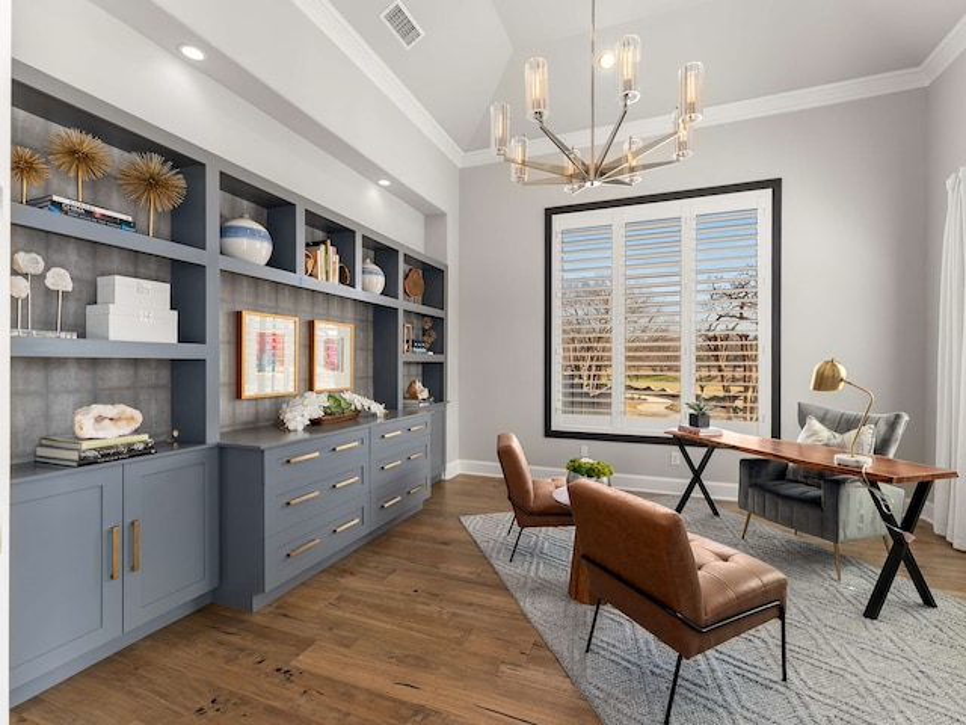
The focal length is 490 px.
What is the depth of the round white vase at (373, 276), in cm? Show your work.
Edges: (371, 259), (370, 293)
Actual span ≈ 28.8 cm
Apparent span = √((371 − 370)² + (293 − 259)²) = 34 px
Distance = focal length × actual span ÷ apparent span = 490 × 28.8 ÷ 34 = 415.1 cm
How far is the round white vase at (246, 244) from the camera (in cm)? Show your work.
Edges: (220, 242), (273, 242)
Actual span ≈ 31.9 cm
Apparent span = 273 − 220 = 53 px
Distance = focal length × actual span ÷ apparent span = 490 × 31.9 ÷ 53 = 294.9 cm
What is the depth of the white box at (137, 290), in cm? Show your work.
Edges: (95, 288), (170, 296)
Actual span ≈ 36.0 cm
Apparent span = √((170 − 95)² + (296 − 288)²) = 75 px
Distance = focal length × actual span ÷ apparent span = 490 × 36.0 ÷ 75 = 235.2 cm
